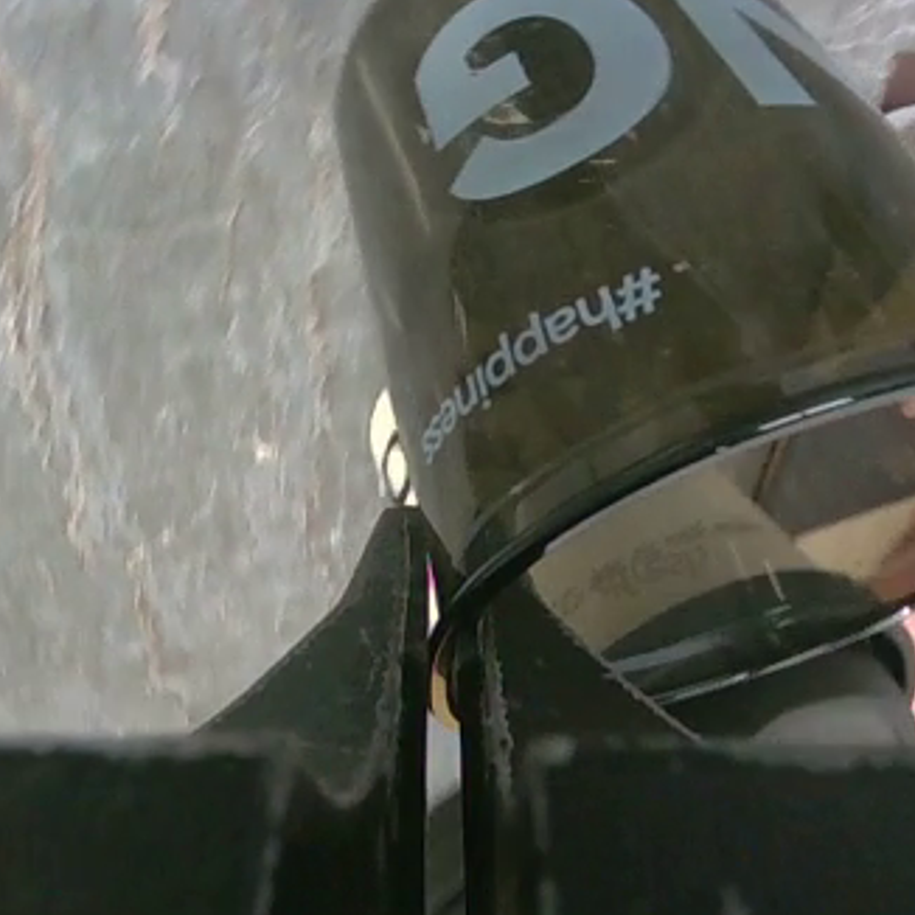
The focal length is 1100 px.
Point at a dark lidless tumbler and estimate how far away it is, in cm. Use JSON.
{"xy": [731, 394], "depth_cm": 9.9}
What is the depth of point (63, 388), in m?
0.23
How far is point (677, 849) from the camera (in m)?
0.03
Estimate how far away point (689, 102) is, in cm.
11.9
